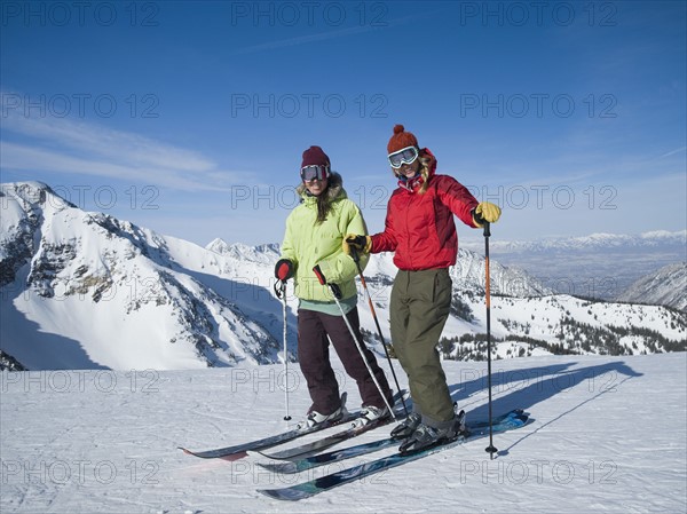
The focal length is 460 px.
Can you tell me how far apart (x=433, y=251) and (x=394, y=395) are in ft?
10.0

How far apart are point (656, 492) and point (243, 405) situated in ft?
15.3

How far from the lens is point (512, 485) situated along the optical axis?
3.34 metres

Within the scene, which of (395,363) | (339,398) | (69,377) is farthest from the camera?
(395,363)

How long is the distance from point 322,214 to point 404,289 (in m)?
1.23

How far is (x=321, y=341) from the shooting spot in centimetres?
497

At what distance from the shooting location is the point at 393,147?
4.44 meters

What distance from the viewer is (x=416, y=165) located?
174 inches

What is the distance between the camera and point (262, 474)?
3695 millimetres

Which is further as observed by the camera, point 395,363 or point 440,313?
point 395,363

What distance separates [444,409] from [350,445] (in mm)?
956

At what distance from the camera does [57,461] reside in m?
4.09

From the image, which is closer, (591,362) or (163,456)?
(163,456)

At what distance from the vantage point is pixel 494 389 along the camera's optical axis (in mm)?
7129

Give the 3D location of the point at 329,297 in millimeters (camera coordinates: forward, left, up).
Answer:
(4805, 150, -421)

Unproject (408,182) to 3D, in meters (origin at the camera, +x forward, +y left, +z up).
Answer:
(4.49, -0.64, 0.73)

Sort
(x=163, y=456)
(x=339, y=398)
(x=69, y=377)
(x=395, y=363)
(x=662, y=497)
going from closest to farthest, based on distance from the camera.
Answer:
(x=662, y=497) < (x=163, y=456) < (x=339, y=398) < (x=69, y=377) < (x=395, y=363)

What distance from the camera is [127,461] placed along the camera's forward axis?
4.10 metres

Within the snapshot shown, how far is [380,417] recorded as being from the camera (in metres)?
4.94

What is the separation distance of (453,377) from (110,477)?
6.13 metres

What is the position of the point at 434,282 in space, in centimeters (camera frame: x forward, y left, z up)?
(421, -84, -23)

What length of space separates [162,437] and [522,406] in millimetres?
4345

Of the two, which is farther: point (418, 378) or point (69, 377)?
point (69, 377)
